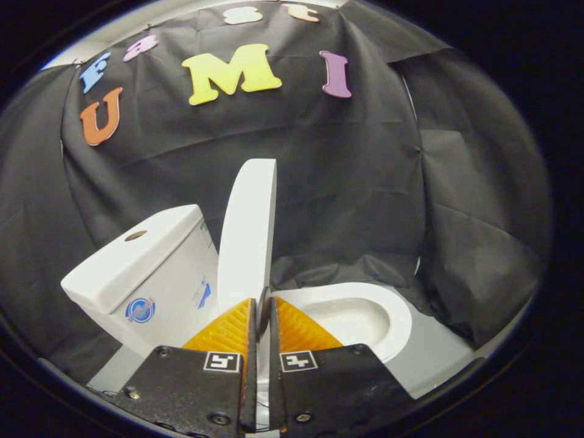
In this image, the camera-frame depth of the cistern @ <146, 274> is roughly 8 inches.
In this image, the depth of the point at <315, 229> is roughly 40 inches.
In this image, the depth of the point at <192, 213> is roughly 15 inches.
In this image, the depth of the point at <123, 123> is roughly 22 inches.
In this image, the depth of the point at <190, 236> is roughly 13 inches.
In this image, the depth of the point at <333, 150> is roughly 33 inches.
